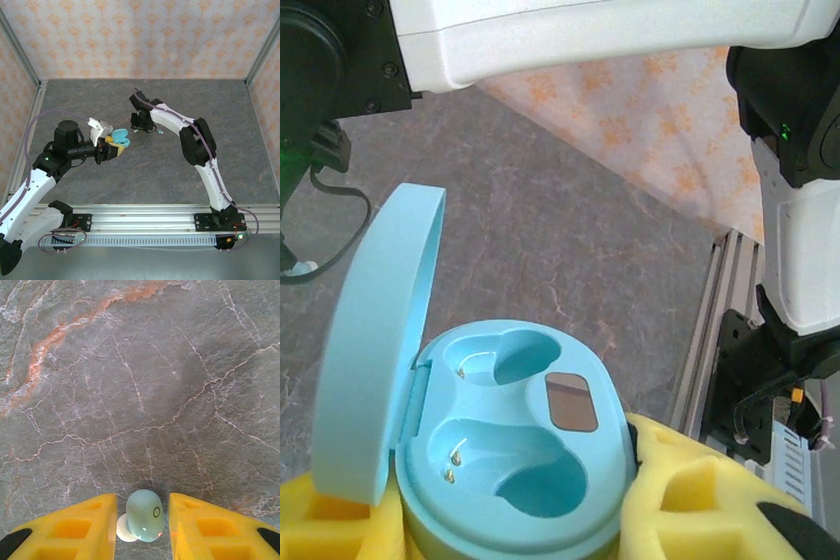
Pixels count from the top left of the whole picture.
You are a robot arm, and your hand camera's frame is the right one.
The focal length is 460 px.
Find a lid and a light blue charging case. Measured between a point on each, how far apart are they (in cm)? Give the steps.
Lid: pixel (376, 350), depth ~ 5.7 cm
Light blue charging case: pixel (511, 450), depth ~ 7.8 cm
Offset across the image ~ 2.6 cm
Depth offset = 7.8 - 5.7 = 2.1 cm
Total distance = sqrt(offset across the image**2 + depth offset**2) = sqrt(2.6**2 + 2.1**2) = 3.3 cm
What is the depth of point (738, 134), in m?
0.669
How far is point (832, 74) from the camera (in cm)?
20.1
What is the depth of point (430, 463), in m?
0.068
